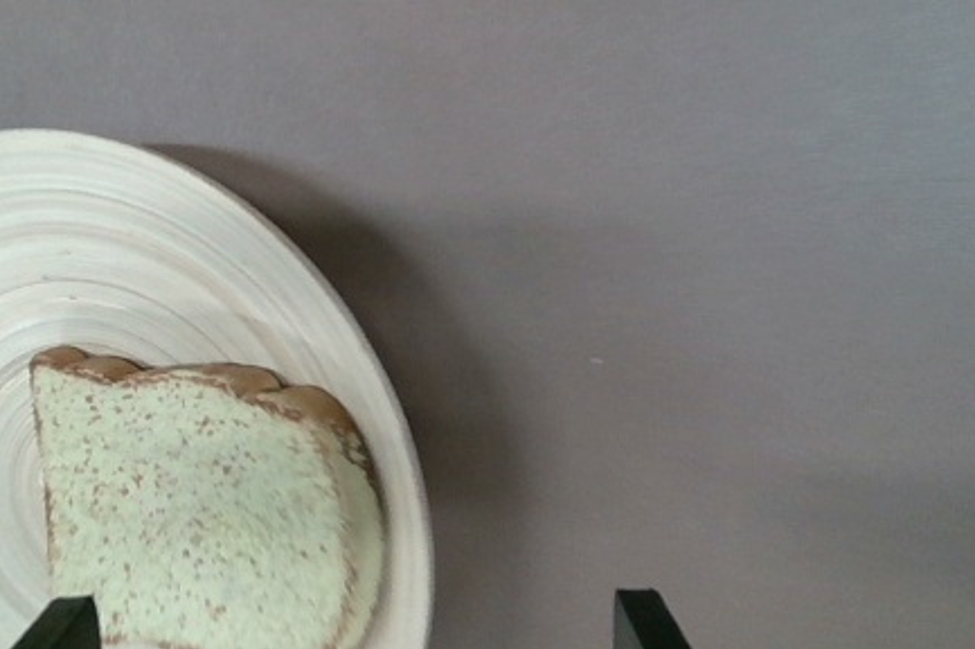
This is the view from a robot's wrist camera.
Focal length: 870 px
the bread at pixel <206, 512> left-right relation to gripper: Left
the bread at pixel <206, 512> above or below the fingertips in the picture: Above
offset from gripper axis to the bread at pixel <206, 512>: 0.064 metres left, then 0.038 metres down
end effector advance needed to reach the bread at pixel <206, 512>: 0.149 metres
